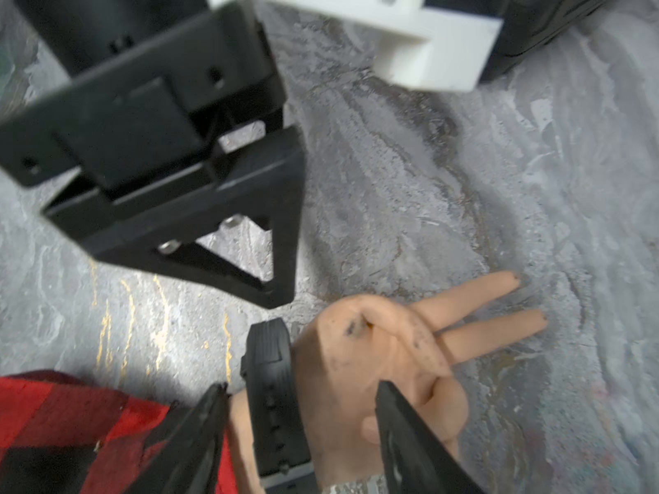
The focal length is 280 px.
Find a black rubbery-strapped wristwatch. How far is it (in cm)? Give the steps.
Pixel: (284, 464)
Edge pixels: (250, 415), (298, 405)
Size in the image = √((298 - 250)² + (415 - 405)²) = 49 px
True size ≈ 2.0 cm
Distance = focal length · true size / size in the image = 280 · 2.0 / 49 = 11.4 cm
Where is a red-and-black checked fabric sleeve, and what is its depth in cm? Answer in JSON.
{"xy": [29, 433], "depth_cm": 13.3}
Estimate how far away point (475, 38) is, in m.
0.091
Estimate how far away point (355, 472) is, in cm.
13.6
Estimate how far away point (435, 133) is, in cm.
24.8
